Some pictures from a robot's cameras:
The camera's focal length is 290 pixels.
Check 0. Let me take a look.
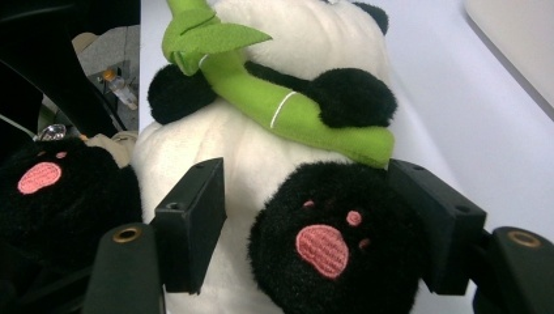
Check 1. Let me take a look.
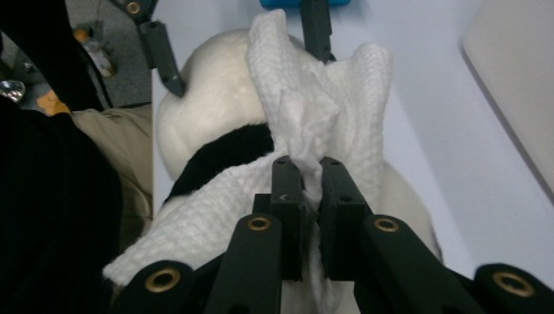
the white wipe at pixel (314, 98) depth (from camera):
119 mm.
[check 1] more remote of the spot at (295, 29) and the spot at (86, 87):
The spot at (86, 87).
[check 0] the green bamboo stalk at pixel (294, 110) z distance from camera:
124 mm.
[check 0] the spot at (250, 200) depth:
126 mm.
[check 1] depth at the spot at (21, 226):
254 mm.
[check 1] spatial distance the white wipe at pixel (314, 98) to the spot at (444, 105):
218 mm.
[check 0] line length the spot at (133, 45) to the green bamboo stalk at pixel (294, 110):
1699 mm.
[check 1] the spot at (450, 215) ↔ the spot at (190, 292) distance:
235 mm.
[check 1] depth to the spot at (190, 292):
52 mm.
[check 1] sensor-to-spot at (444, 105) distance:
276 mm.
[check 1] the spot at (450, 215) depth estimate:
227 mm.
